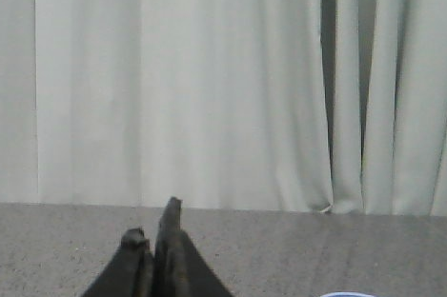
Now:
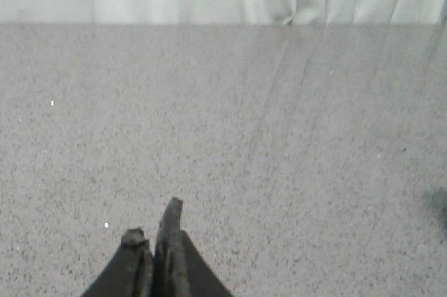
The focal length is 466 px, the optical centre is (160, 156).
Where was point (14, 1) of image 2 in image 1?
[70, 186]
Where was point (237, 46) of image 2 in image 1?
[277, 233]
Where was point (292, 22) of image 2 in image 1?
[330, 211]
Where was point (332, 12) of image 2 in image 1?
[370, 205]
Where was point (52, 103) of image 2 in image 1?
hidden
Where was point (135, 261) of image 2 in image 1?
on the gripper
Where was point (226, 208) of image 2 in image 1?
out of view
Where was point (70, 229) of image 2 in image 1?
out of view
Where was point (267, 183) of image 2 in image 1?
out of view
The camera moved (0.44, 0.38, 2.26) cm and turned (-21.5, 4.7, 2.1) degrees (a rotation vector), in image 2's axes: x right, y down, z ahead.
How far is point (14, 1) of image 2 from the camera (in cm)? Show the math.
Same point in image 1: (70, 186)
Lens distortion: small
Corrected for the turn = (70, 186) rotated by (21.5, -4.7, -2.1) degrees = (22, 9)
Shift in x = 22 - 14 = 8 px, too small to triangulate
Estimated depth ~ 76.3 cm
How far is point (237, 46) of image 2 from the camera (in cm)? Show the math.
Same point in image 1: (277, 233)
Lens distortion: small
Corrected for the turn = (277, 233) rotated by (21.5, -4.7, -2.1) degrees = (237, 52)
Shift in y = 52 - 46 = 6 px, too small to triangulate
Estimated depth ~ 72.7 cm
